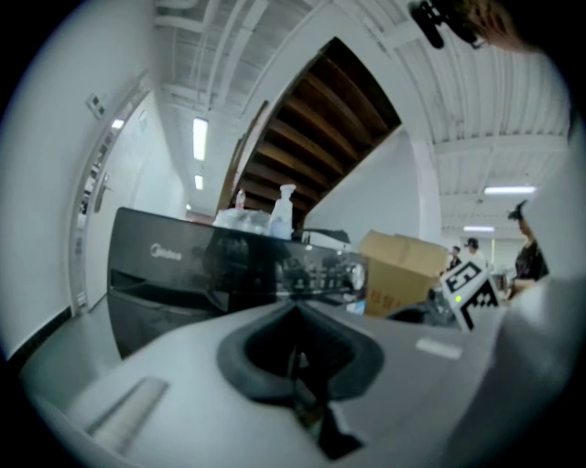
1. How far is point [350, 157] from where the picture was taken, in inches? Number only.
63.3
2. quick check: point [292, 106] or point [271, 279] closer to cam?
point [271, 279]
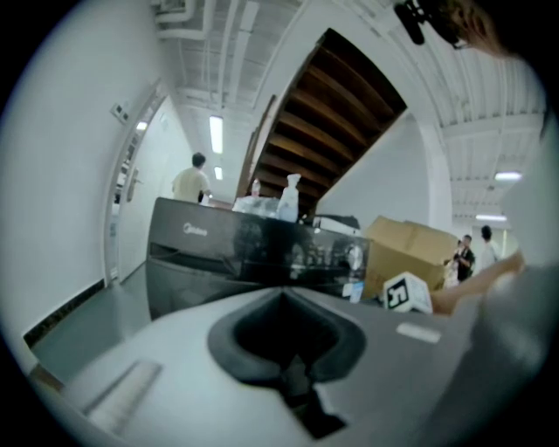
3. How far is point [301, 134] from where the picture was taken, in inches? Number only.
53.5
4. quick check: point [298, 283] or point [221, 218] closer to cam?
point [221, 218]
